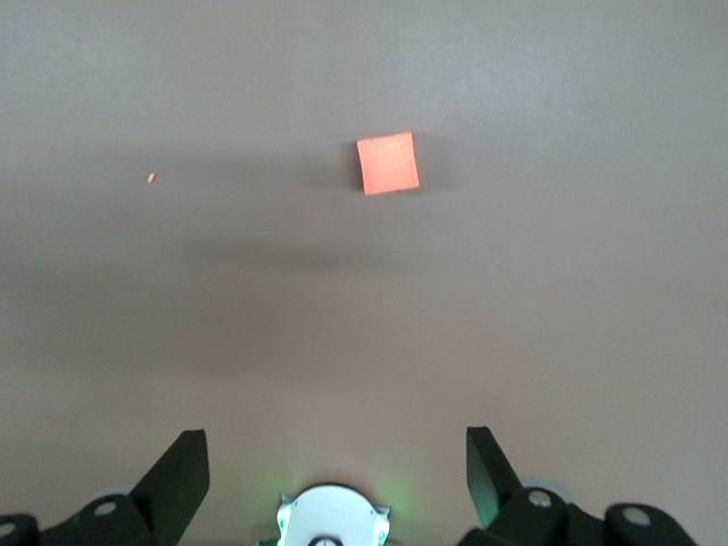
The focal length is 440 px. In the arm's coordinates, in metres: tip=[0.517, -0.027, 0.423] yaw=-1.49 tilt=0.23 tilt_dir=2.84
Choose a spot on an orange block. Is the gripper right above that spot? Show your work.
Orange block: at (389, 165)
Spot straight below the gripper: (384, 213)
Offset right in the image ≈ 0.007 m
Offset up in the image ≈ 0.063 m
Image right, in the arm's axes = (cos(yaw), sin(yaw)) = (cos(-1.49), sin(-1.49)) = (0.081, -0.997)
Image up, in the arm's axes = (-sin(yaw), cos(yaw)) = (0.997, 0.081)
Move = offset right × image right + offset up × image up = 0.007 × (0.081, -0.997) + 0.063 × (0.997, 0.081) = (0.063, -0.002) m
New position = tip + move = (0.517, -0.027) + (0.063, -0.002) = (0.580, -0.029) m
Length of the move = √(0.063² + (-0.002)²) = 0.063 m
Lined up (within 0.02 m)? 0.063 ≥ 0.02, so no
